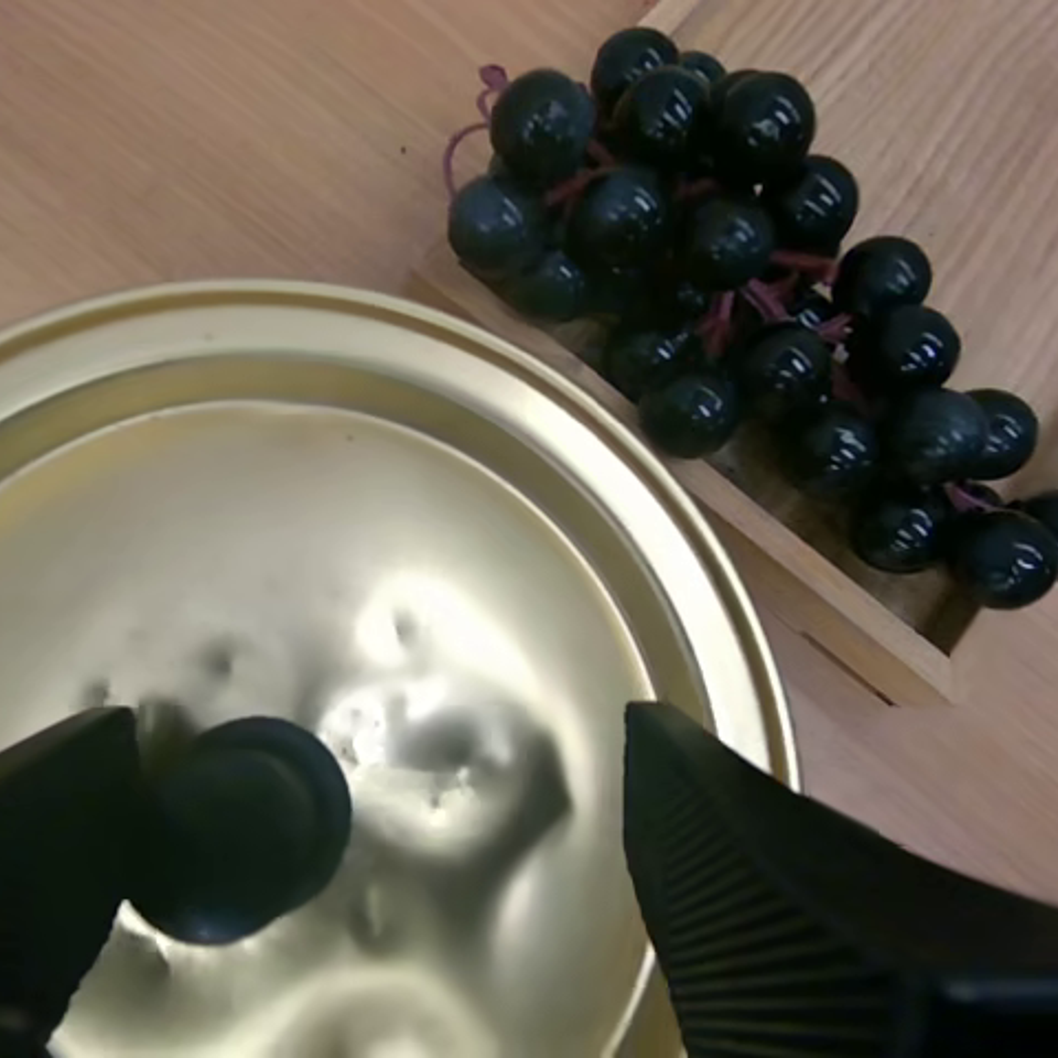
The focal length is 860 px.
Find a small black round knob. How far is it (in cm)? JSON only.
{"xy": [241, 827], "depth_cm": 11.4}
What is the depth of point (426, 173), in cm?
23.1
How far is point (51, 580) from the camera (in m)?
0.134
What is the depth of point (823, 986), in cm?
6.1
